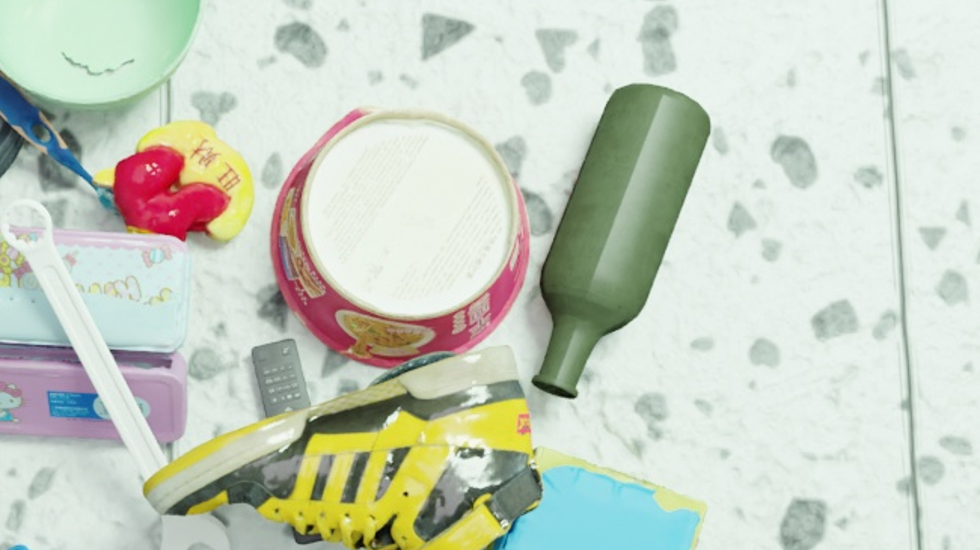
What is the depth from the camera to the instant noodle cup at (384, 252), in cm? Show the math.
Edge pixels: (269, 237), (530, 237)
True size across the view: about 17.0 cm
Size in pixels = 530 - 269 = 261 px
Focal length: about 1380 px
Depth = focal length * true size / size in pixels = 1380 * 17.0 / 261 = 89.9 cm
